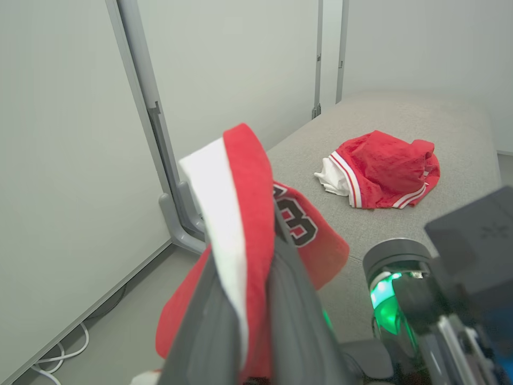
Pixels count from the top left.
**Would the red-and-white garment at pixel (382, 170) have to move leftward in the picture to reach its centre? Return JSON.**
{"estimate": "yes"}

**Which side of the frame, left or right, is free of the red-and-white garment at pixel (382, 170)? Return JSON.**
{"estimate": "left"}

